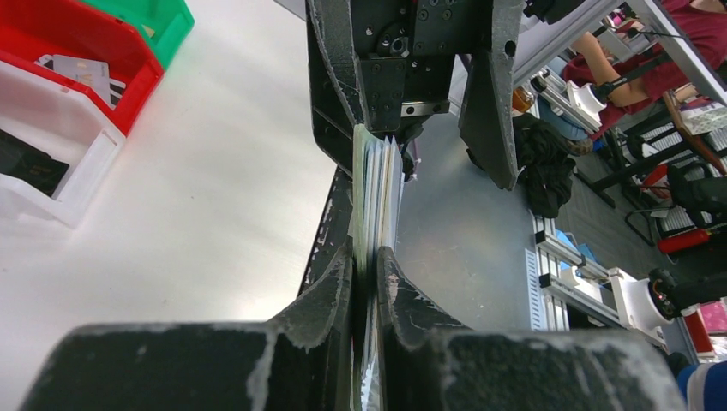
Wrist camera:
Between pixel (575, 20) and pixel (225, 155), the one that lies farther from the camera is pixel (575, 20).
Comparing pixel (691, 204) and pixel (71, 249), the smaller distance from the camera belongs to pixel (71, 249).
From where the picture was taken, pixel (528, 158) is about 88 cm away.
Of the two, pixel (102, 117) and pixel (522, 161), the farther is pixel (522, 161).
